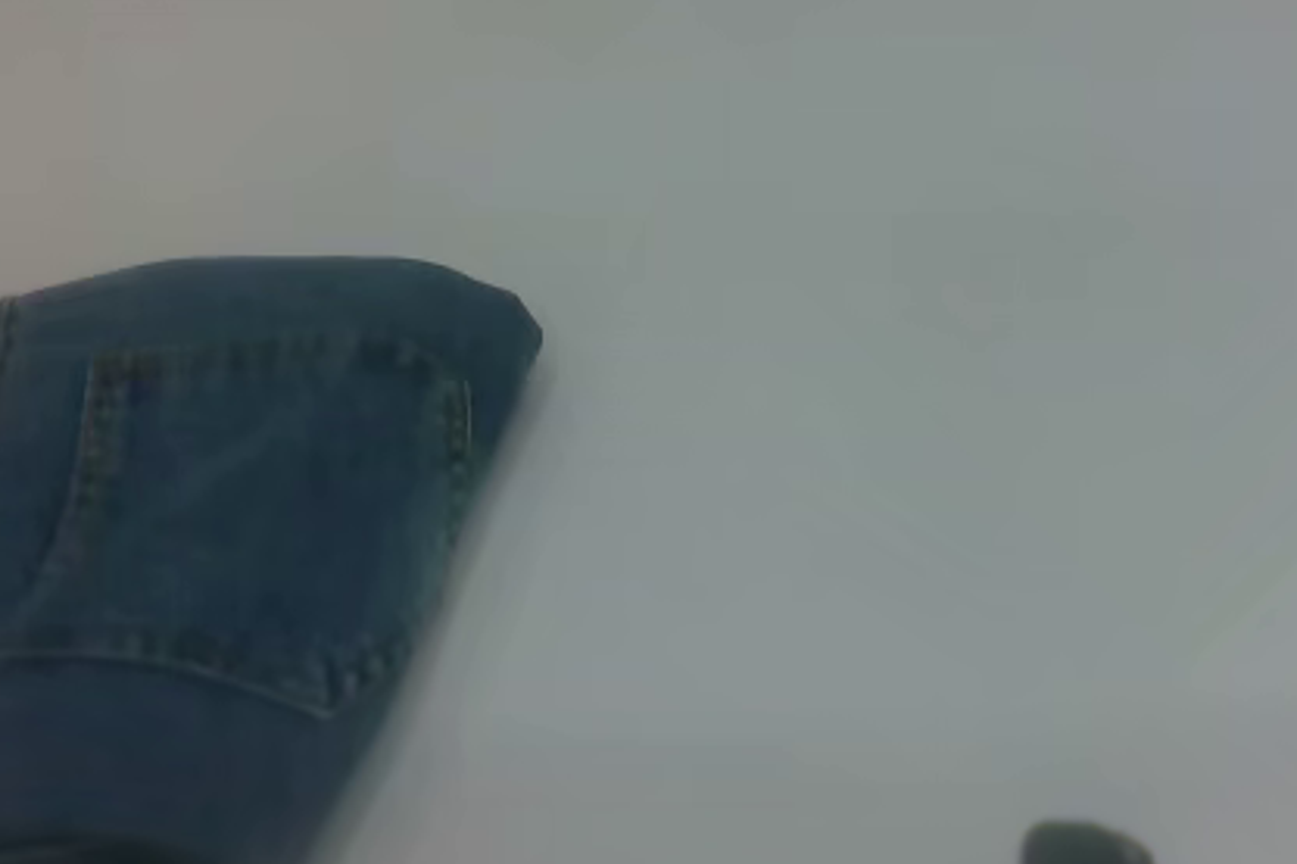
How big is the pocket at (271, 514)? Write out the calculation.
Physical size ~ 10.3 cm
Opposite edges: (73, 483), (449, 542)
Size in the image = sqrt((449 - 73)**2 + (542 - 483)**2) = 381 px
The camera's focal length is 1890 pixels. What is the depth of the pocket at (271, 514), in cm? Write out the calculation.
Distance = focal length * physical size / size in the image = 1890 * 10.3 / 381 = 51.1 cm
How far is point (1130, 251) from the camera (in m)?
0.63
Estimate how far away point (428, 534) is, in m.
0.54
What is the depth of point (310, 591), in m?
0.50
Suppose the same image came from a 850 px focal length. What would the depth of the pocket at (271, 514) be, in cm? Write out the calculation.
Distance = focal length * physical size / size in the image = 850 * 10.3 / 381 = 23.0 cm
